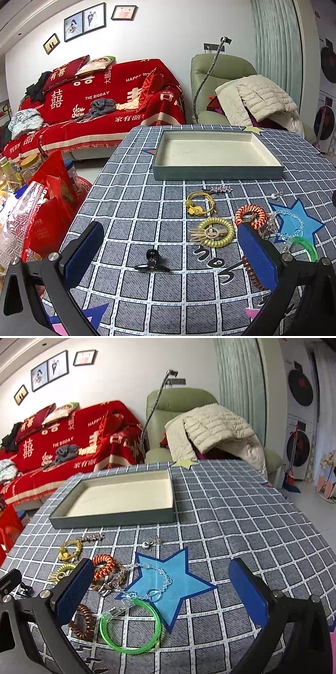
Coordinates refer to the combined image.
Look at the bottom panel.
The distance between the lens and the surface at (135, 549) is 0.259 metres.
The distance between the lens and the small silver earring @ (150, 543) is 0.268 metres.
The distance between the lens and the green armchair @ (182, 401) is 1.242 metres.
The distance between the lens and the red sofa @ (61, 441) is 1.437 metres.
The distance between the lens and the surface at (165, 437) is 1.219 metres.
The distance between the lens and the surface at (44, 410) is 1.305 metres.
